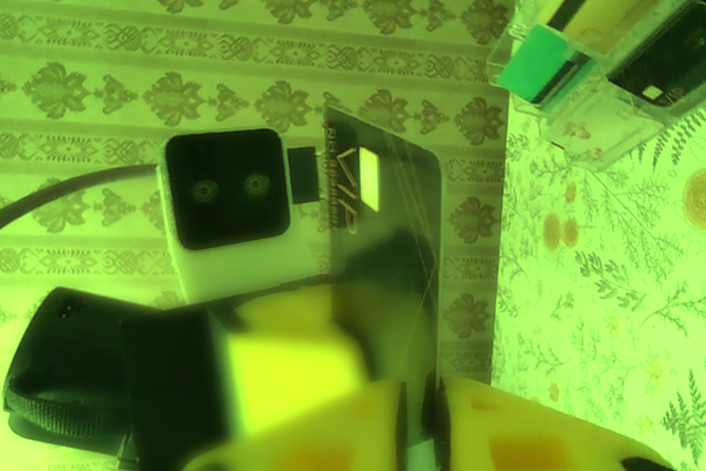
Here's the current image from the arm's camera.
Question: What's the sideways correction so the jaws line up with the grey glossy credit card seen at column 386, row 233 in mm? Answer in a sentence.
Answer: It's 7 mm to the left.

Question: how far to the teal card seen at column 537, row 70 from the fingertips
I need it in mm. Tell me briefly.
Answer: Close to 356 mm.

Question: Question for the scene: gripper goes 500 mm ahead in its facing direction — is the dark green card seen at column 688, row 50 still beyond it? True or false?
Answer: False.

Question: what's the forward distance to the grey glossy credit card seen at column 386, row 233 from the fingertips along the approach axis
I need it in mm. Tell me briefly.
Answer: Something like 19 mm.

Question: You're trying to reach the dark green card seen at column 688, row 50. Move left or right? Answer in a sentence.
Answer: Pretty sure it's right.

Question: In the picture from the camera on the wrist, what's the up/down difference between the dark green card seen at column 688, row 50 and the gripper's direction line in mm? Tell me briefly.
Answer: Just 29 mm up.

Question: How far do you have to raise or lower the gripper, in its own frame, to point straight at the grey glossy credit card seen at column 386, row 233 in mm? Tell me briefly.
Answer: Looks like 25 mm up.

